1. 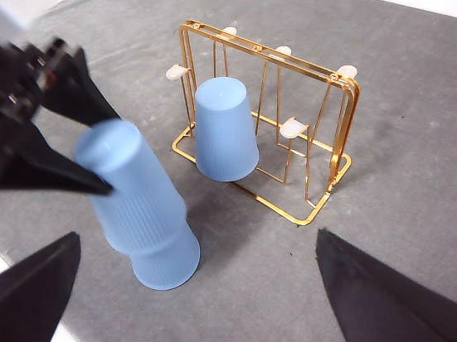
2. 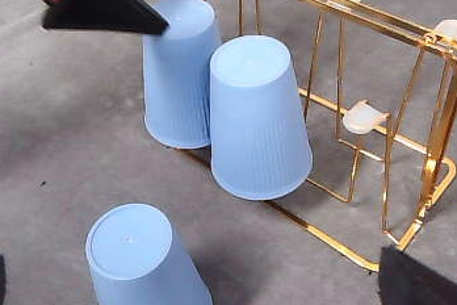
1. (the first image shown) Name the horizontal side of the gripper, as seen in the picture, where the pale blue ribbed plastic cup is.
Left
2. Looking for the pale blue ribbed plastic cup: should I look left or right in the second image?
Left
